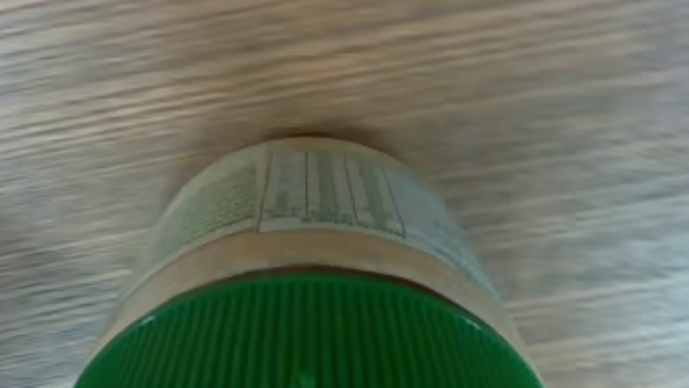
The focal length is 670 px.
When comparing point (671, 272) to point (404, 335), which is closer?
point (404, 335)

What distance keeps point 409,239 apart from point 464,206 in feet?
0.180

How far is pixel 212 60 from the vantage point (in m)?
0.127

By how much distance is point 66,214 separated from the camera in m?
0.135

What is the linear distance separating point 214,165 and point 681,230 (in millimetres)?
102

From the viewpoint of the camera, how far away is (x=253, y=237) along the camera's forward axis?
0.084m

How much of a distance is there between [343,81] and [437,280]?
59 millimetres

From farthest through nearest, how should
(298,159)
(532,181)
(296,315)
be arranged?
(532,181)
(298,159)
(296,315)

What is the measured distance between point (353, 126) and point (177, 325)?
0.240 feet

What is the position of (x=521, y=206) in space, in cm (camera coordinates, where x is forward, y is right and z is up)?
(14.4, 3.8, -0.3)

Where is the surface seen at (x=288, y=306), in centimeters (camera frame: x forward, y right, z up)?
(6.9, -0.6, -1.2)

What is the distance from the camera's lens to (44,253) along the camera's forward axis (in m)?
0.137

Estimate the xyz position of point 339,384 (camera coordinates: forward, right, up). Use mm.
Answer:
(59, -1, -17)

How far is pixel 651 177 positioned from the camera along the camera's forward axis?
0.144m

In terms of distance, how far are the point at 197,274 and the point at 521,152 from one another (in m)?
0.084

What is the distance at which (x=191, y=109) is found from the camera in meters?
0.130

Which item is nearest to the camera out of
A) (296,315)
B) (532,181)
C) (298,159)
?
(296,315)

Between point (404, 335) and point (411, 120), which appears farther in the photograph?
point (411, 120)

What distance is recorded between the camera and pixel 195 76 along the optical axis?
12.8 cm

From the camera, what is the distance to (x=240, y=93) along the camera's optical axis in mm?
130

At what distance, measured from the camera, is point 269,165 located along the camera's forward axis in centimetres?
11.4
